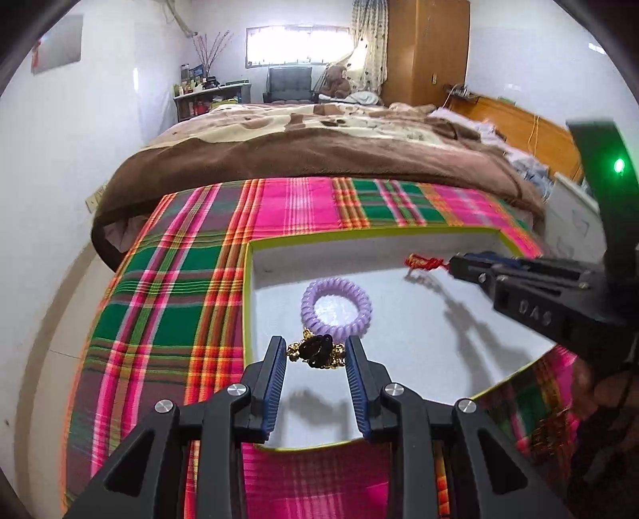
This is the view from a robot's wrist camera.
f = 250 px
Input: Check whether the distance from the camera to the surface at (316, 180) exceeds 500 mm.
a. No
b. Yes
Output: a
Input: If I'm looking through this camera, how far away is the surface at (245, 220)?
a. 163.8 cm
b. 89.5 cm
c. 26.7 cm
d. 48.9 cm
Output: c
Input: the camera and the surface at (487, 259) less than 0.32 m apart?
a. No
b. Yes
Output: b
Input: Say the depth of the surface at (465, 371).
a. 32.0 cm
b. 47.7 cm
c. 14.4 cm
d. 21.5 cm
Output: c
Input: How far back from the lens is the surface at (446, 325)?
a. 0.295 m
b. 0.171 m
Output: b
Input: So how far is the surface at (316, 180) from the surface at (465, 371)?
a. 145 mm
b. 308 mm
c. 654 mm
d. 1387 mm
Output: b
